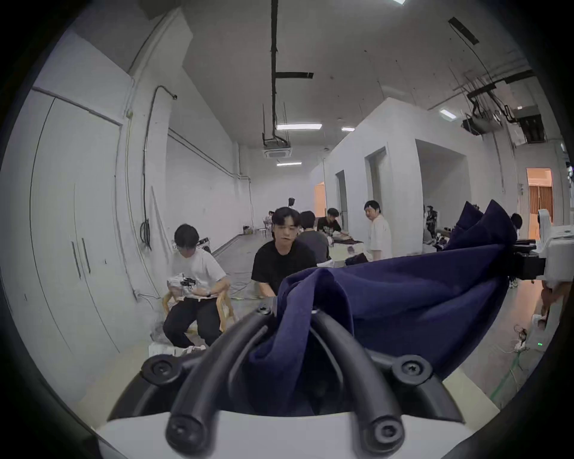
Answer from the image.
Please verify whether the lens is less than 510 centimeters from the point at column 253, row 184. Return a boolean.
False
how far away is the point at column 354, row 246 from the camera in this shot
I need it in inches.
Depth: 109.6 inches.
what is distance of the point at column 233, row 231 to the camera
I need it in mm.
About 7844 millimeters from the camera.
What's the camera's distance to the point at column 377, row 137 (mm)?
Around 2585 millimeters.
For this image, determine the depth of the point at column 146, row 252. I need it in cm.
About 148.3 centimeters from the camera.
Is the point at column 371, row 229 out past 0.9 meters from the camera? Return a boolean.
True
